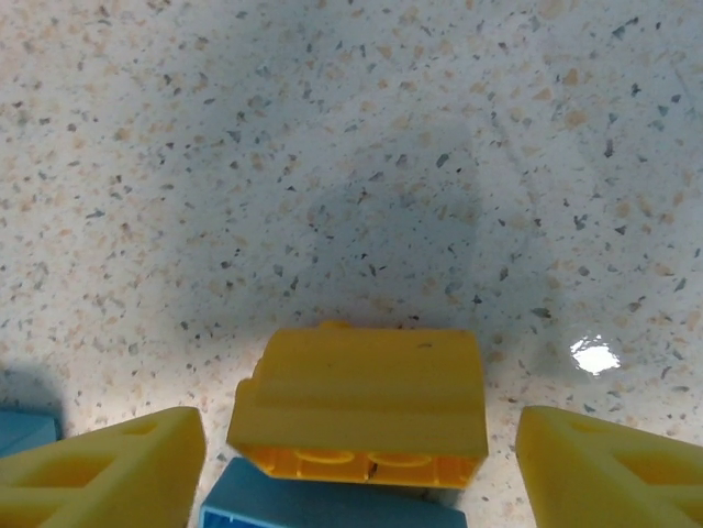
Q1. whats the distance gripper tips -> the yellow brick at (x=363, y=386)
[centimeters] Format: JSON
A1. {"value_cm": 1.7}

